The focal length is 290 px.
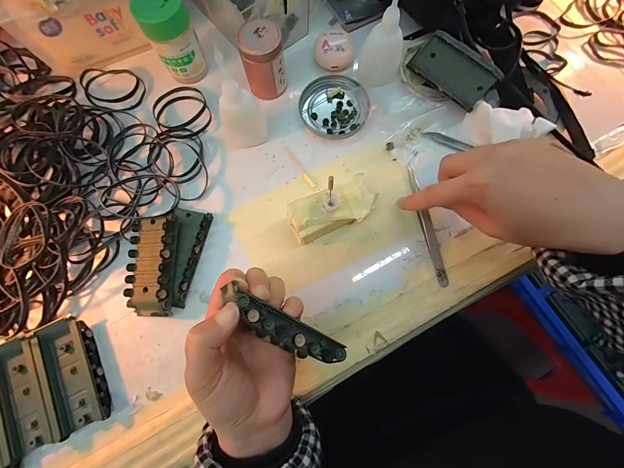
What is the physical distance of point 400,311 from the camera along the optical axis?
27.8cm

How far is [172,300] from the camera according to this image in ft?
0.904

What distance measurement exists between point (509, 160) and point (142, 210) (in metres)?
0.340

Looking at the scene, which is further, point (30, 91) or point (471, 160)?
point (30, 91)

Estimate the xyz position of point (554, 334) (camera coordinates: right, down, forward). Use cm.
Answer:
(42.9, 17.8, 50.5)

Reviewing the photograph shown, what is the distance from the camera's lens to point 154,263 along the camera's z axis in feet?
0.890

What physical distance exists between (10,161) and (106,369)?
0.726 feet

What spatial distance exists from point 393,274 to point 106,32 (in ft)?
1.363

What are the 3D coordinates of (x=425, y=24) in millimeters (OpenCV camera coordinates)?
(133, -246, 336)

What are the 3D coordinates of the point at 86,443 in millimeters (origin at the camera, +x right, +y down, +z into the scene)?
(-204, 190, 259)

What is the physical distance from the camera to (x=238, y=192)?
1.022ft

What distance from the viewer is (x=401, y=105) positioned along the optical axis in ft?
1.069

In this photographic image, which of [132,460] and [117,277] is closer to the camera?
[132,460]

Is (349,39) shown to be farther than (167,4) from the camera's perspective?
Yes

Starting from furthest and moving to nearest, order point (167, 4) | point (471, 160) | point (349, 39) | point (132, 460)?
point (349, 39) > point (167, 4) > point (132, 460) > point (471, 160)

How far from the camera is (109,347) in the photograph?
279 millimetres

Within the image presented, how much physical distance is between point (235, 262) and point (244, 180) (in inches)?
3.60

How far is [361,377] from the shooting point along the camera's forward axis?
0.436m

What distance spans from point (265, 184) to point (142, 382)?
0.744 feet

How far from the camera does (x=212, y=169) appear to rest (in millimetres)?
320

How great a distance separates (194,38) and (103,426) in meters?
0.396

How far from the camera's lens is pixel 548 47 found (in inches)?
13.77

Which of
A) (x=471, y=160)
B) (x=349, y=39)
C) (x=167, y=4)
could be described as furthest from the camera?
(x=349, y=39)
